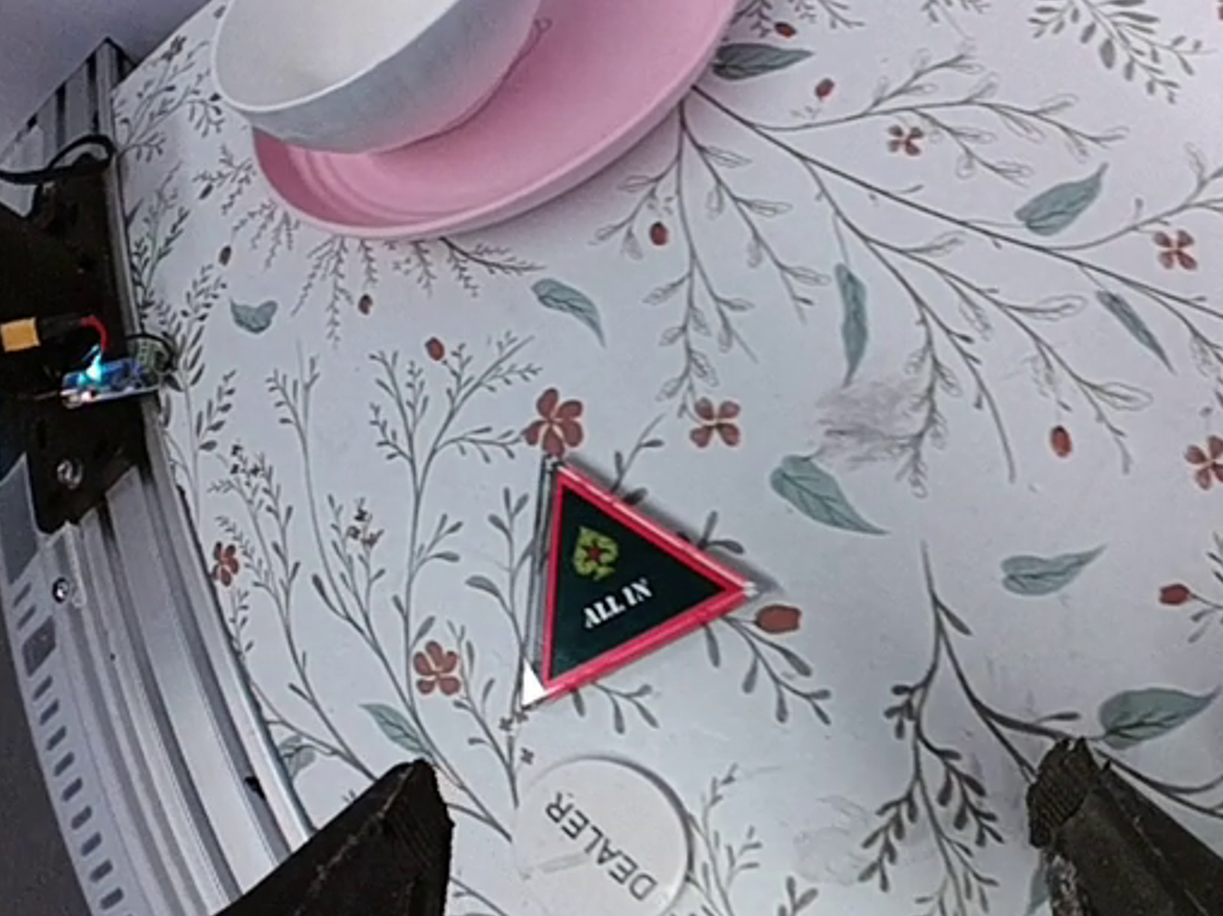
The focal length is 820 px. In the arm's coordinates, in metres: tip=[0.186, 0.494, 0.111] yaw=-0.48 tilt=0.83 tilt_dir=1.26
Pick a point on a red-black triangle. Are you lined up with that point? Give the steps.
Red-black triangle: at (621, 599)
Spot straight below the gripper: (817, 752)
Error right in the image ~ -0.048 m
Error up in the image ~ 0.039 m
Image right, in the arm's axes = (cos(yaw), sin(yaw)) = (cos(-0.48), sin(-0.48)) = (0.887, -0.462)
Image up, in the arm's axes = (-sin(yaw), cos(yaw)) = (0.462, 0.887)
Move = error right * image right + error up * image up = -0.048 * (0.887, -0.462) + 0.039 * (0.462, 0.887) = (-0.025, 0.057) m
Goal = tip + move = (0.186, 0.494) + (-0.025, 0.057) = (0.161, 0.551) m
Distance to move = sqrt((-0.025)**2 + 0.057**2) = 0.062 m
Lined up (within 0.02 m)? 0.062 >= 0.02, so no
